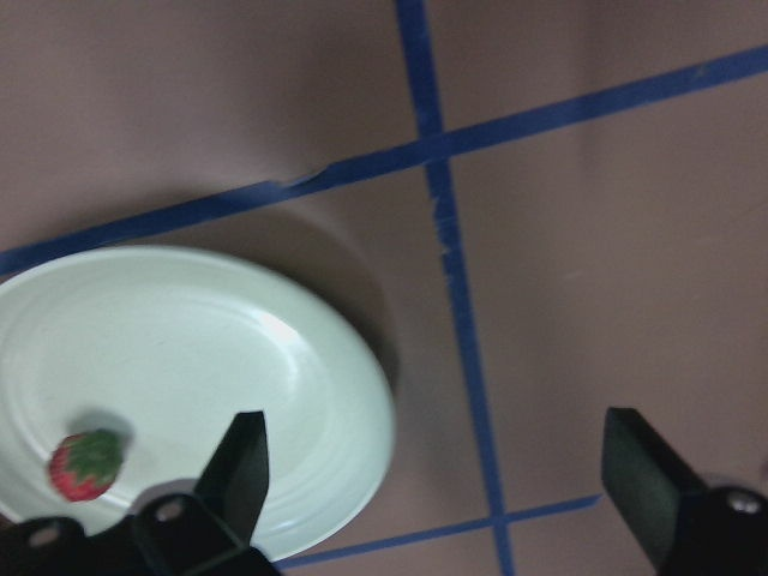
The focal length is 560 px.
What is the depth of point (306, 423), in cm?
27.6
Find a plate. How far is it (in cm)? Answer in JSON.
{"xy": [153, 342], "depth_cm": 24.5}
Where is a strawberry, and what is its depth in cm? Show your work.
Position in the image: (84, 467)
Endpoints: (79, 433), (92, 498)
Size in the image = √((92 − 79)² + (498 − 433)²) = 66 px
Physical size ≈ 3.0 cm
Depth = focal length × physical size / size in the image = 560 × 3.0 / 66 = 25.5 cm
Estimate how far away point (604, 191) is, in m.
0.226
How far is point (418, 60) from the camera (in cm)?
19.5
